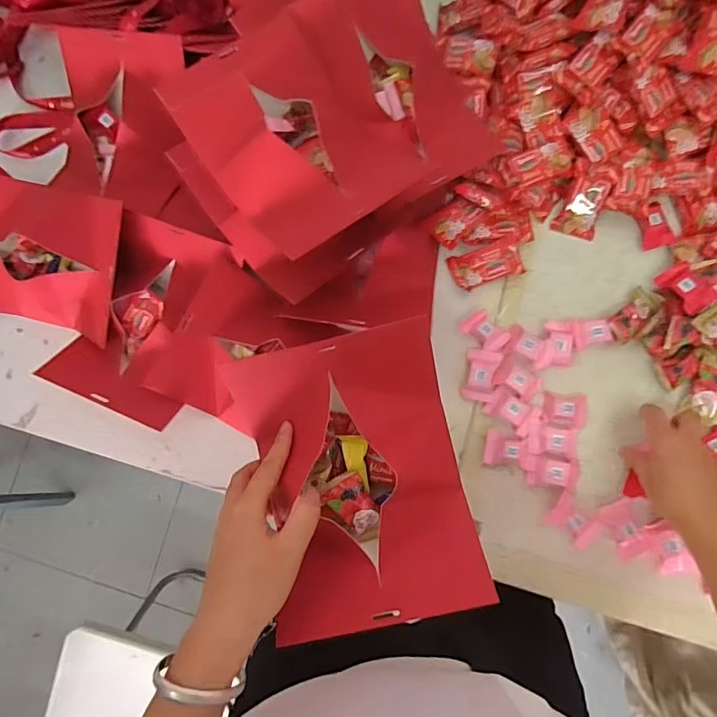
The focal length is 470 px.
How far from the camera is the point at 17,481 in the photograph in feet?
4.26

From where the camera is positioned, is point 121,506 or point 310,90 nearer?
point 310,90

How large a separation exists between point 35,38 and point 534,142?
64.5cm

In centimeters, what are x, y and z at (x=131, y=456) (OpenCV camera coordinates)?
(-25.9, 11.2, 53.6)

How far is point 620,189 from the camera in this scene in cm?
51.6

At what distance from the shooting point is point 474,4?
0.56 metres

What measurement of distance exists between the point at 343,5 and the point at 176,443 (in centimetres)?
49.0

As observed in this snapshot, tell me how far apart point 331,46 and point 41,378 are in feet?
1.50

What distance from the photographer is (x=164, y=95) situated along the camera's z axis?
44.0 cm

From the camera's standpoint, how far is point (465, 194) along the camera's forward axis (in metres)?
0.51

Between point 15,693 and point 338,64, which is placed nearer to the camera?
point 338,64

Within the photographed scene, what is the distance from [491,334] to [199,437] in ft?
1.13

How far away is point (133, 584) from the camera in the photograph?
4.059 ft

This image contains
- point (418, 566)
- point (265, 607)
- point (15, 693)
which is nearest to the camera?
point (265, 607)

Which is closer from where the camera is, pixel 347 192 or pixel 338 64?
pixel 347 192

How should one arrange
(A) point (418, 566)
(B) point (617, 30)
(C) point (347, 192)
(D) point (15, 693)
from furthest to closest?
(D) point (15, 693), (B) point (617, 30), (C) point (347, 192), (A) point (418, 566)

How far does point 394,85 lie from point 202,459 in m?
0.45

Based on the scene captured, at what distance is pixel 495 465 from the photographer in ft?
1.67

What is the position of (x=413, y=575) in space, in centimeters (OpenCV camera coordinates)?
(4.0, 15.9, 34.5)

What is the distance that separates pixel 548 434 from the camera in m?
0.50

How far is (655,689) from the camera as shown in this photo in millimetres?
895

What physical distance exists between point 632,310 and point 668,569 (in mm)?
264

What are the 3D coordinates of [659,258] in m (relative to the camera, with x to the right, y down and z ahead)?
(0.333, -0.110, 0.521)
